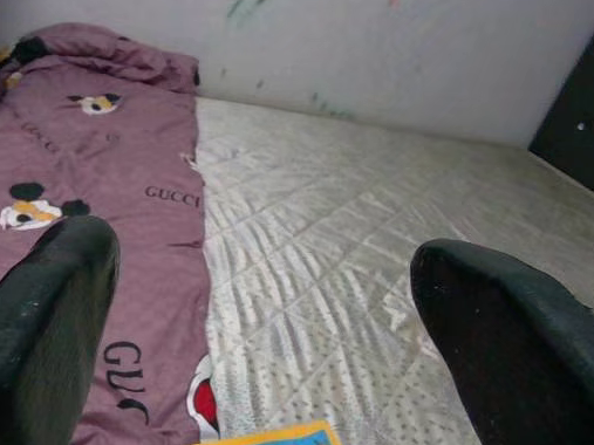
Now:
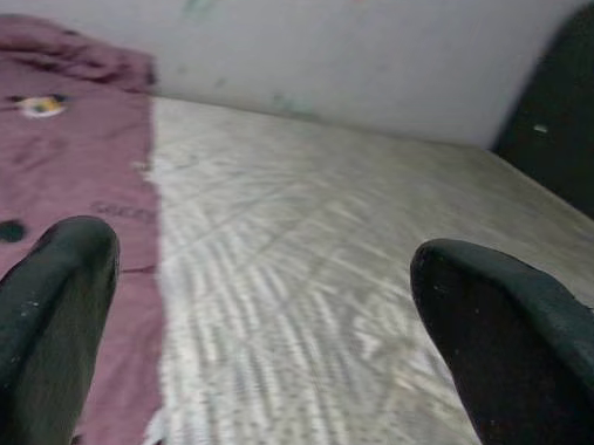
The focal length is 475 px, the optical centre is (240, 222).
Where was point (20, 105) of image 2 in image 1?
[80, 104]
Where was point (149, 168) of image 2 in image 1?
[194, 159]
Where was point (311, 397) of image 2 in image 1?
[340, 357]
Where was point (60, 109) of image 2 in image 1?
[114, 107]
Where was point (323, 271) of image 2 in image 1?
[355, 253]
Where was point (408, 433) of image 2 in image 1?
[429, 392]
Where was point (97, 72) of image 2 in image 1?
[147, 74]
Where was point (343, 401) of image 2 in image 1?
[370, 362]
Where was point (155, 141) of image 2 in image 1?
[199, 136]
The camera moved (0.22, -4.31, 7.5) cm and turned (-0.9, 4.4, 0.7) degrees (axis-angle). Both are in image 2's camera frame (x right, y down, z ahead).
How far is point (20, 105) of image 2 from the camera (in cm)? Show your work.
In image 1: (80, 104)
Lens distortion: small
Without the rotation = (80, 104) rotated by (0.9, -4.4, -0.7) degrees = (36, 95)
Shift in x = 36 - 20 = 16 px
Pixels from centre = 36 - 240 = -204 px
Depth = (focal length × move right - pixels from centre × move ahead) / shift = (475 × 0.22 - (-204) × 7.5) / 16 = (104.5 - (-1530)) / 16 = 1634.5 / 16 = 102.2 cm
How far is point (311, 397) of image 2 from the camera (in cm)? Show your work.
In image 1: (340, 357)
Lens distortion: small
Without the rotation = (340, 357) rotated by (0.9, -4.4, -0.7) degrees = (304, 346)
Shift in y = 346 - 397 = -51 px
Pixels from centre = 346 - 222 = 124 px
Depth = (focal length × move down - pixels from centre × move ahead) / shift = (475 × (-4.31) - 124 × 7.5) / (-51) = (-2047.25 - 930) / (-51) = -2977.25 / (-51) = 58.4 cm
